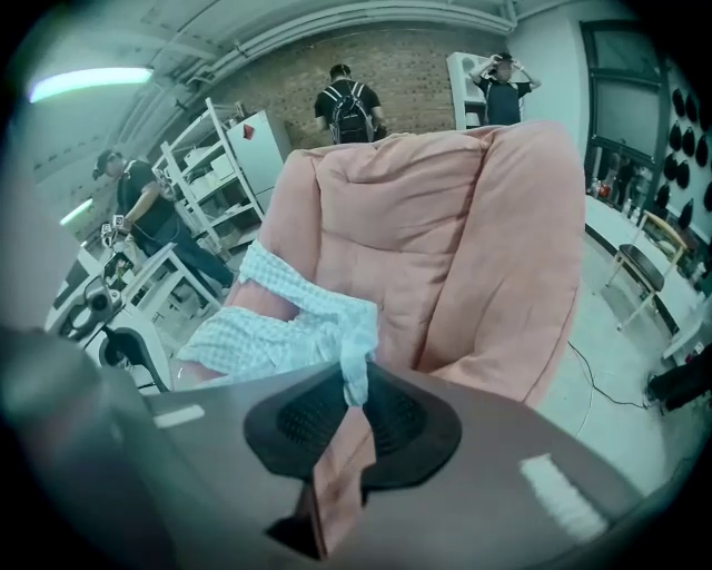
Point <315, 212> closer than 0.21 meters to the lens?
No
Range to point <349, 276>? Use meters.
0.415 meters
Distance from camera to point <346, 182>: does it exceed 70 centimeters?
No
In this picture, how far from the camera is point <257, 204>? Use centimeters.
180.1 centimeters
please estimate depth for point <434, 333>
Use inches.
9.8 inches
